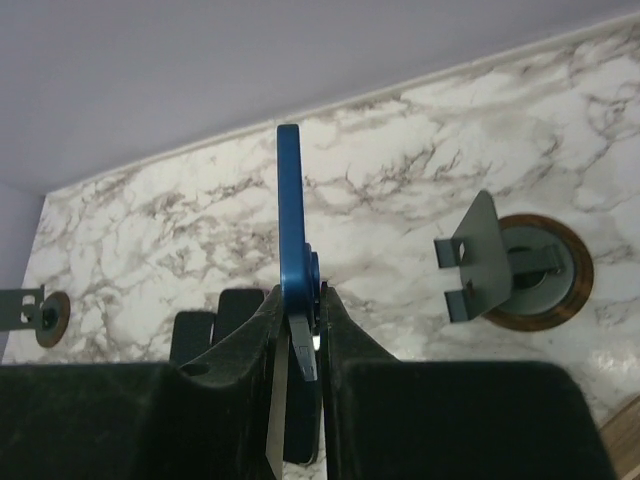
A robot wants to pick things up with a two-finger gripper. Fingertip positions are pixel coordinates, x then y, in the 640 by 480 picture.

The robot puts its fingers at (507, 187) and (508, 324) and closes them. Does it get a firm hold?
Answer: Yes

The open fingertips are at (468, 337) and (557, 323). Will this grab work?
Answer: No

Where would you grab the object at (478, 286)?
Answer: [[462, 194], [510, 322]]

